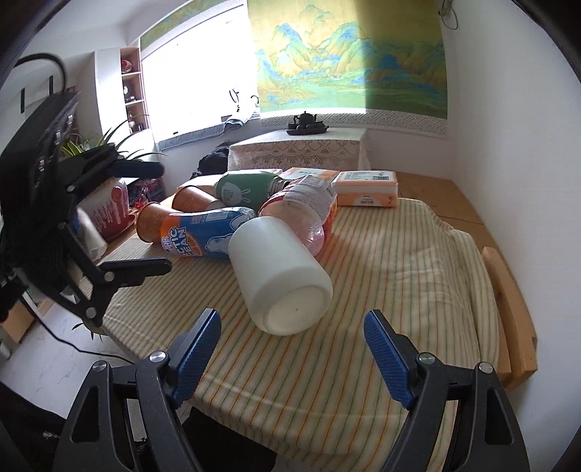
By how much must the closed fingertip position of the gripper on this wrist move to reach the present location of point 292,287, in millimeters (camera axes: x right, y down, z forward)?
(-1, -11, 25)

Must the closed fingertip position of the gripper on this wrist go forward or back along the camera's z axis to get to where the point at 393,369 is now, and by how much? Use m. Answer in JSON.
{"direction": "back", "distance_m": 0.055}

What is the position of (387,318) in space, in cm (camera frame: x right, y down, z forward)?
(8.9, 6.3, 18.6)

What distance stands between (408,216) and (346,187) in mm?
116

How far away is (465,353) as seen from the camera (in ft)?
0.464

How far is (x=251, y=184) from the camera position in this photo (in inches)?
13.45

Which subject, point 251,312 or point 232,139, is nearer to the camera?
point 251,312

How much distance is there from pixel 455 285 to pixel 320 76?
5.632 feet

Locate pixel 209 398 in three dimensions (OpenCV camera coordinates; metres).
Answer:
(-0.066, 0.120, 0.143)

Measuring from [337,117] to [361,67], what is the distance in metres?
0.456

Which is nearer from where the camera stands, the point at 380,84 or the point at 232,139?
the point at 380,84

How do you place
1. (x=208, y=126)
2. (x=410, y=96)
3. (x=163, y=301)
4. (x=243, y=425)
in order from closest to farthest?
(x=243, y=425) < (x=163, y=301) < (x=410, y=96) < (x=208, y=126)

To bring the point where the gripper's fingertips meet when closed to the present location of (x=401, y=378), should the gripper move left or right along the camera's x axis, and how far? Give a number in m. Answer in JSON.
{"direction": "right", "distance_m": 0.040}

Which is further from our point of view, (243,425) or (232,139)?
(232,139)

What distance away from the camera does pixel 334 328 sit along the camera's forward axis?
0.624 ft

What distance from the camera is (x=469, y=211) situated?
3.198 feet

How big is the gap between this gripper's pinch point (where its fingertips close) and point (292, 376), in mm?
71

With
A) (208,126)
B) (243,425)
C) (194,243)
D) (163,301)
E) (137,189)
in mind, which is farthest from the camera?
(137,189)

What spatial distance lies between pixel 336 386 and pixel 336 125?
1.741 m

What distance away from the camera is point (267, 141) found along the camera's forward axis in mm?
1063

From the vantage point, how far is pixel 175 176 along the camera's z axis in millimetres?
2335

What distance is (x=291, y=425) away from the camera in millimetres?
124

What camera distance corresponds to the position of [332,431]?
0.114 metres

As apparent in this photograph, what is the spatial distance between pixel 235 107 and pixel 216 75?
49.4 centimetres

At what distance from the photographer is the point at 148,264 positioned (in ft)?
0.437

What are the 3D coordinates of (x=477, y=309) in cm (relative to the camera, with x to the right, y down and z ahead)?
(21.9, 6.9, 18.8)

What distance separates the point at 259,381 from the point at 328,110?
1.762 metres
